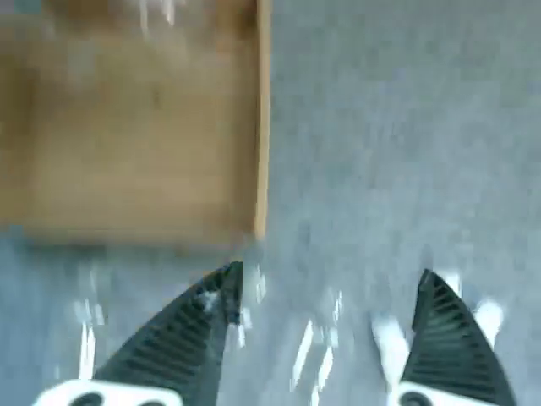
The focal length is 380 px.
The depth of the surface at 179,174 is 24.1 cm.
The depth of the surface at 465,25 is 25.3 cm.
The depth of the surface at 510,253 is 25.3 cm.
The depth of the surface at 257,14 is 23.7 cm.
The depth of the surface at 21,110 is 22.8 cm.
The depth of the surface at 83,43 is 23.8 cm.
